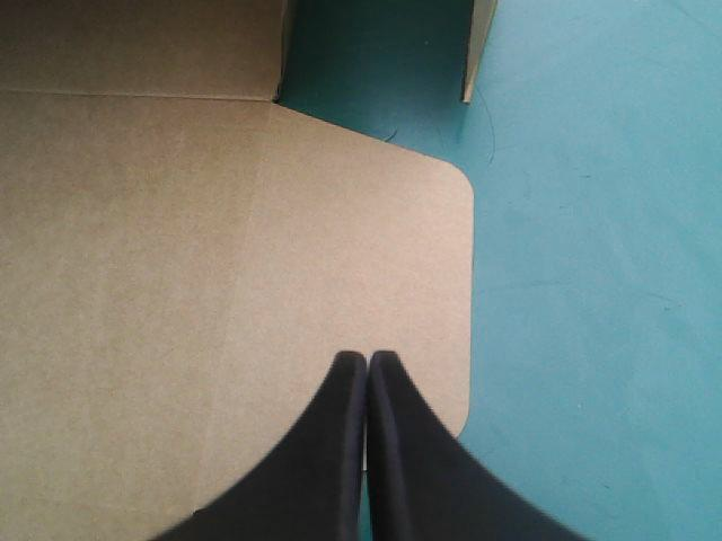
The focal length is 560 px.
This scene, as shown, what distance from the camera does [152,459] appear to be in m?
0.21

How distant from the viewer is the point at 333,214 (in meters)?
0.24

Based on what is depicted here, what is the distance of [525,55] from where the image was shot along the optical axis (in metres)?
0.27

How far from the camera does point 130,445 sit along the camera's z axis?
0.22 m

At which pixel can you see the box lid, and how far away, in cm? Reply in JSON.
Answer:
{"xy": [168, 248], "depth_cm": 24.5}

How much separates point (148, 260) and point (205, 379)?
2.34 inches

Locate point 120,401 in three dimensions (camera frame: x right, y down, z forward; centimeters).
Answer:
(-9.5, 6.2, 22.2)

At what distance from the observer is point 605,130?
0.25 meters

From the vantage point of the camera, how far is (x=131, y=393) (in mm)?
223

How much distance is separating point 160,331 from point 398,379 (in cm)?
15.7

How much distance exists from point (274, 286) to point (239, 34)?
0.450 ft

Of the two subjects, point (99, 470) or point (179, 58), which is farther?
point (179, 58)

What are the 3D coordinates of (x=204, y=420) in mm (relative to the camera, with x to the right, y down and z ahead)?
(-60, 69, 217)

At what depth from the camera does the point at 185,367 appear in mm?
225

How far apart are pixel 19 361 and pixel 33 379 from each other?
0.01 m

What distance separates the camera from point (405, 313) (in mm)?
226

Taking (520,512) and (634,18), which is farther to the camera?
(634,18)
